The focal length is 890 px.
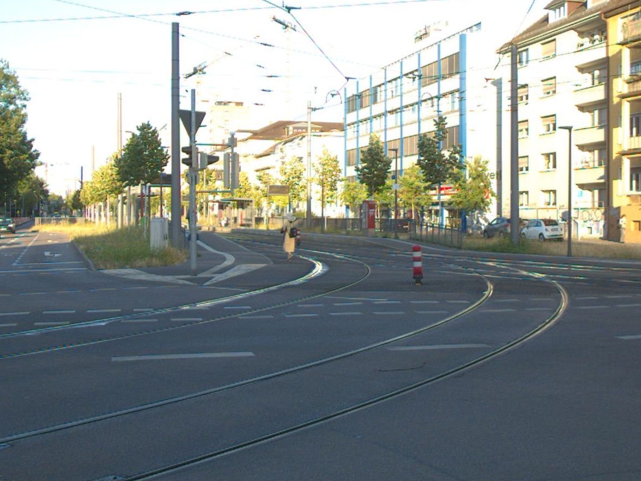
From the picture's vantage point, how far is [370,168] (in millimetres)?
54569

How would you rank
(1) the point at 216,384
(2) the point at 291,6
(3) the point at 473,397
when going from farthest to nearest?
(2) the point at 291,6 > (1) the point at 216,384 > (3) the point at 473,397

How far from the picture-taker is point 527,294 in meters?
16.4

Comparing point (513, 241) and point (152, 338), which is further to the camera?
point (513, 241)

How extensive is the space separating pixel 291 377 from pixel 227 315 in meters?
5.46

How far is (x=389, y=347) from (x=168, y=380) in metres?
2.94

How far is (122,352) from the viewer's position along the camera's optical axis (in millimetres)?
10107

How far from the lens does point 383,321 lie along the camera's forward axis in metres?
12.6

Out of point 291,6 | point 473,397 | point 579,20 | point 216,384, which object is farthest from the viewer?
point 579,20

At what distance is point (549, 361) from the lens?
9293 mm

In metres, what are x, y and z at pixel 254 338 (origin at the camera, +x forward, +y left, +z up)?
(11.01, 0.82, -1.15)

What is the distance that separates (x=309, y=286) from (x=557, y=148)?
2044 inches

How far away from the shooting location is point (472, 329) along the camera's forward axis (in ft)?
38.7

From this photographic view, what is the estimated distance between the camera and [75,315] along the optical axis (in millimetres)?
13887

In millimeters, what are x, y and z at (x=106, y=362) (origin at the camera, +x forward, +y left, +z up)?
(9308, 2225, -1209)

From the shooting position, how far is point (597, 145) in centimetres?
6362

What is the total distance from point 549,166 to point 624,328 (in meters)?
58.8

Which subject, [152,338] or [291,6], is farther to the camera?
[291,6]

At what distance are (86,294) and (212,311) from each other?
454cm

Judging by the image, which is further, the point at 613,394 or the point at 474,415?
the point at 613,394

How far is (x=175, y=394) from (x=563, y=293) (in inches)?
422

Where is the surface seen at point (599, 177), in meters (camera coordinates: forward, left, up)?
(61.96, -19.64, 4.19)

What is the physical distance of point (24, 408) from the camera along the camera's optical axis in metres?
7.19
